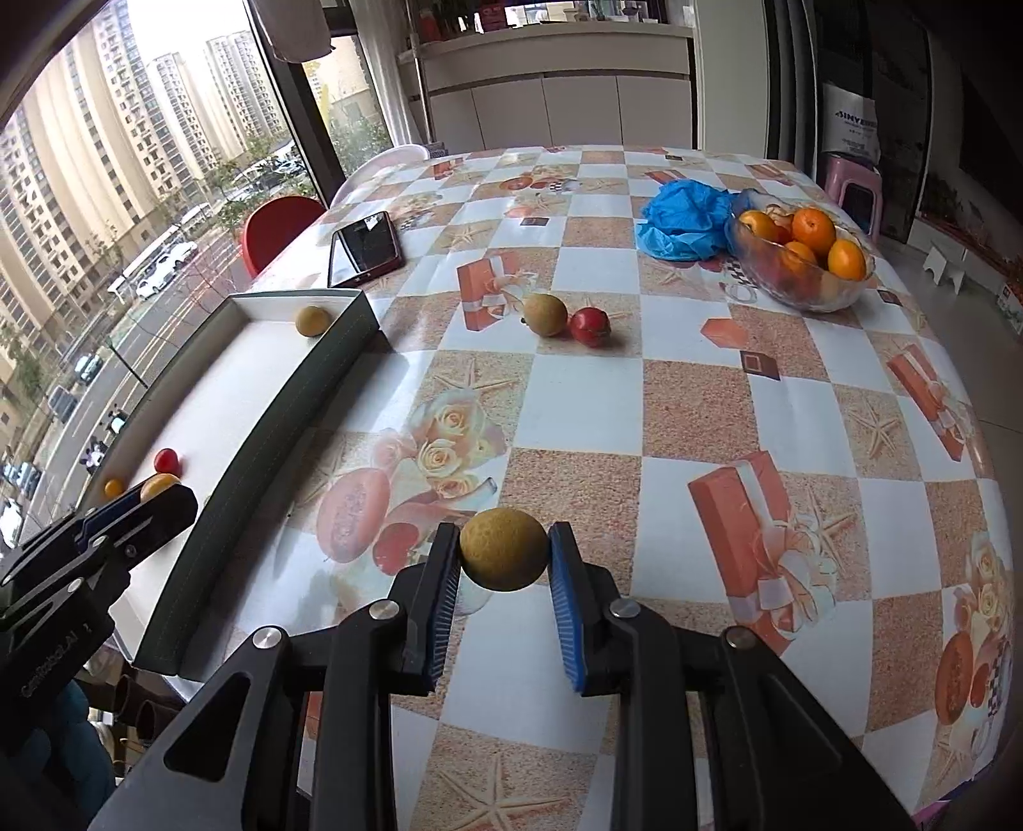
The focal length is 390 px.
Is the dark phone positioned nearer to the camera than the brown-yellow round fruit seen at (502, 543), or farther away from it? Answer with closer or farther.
Farther.
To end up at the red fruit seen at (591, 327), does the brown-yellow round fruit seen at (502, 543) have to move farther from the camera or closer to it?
Farther.
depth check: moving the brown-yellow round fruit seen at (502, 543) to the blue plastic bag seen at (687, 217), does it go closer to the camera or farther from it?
Farther.
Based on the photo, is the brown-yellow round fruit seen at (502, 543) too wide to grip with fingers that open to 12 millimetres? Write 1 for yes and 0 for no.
1
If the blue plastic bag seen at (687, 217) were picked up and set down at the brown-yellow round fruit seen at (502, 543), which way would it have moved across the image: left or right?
Left.
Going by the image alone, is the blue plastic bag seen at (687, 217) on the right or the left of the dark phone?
Right.
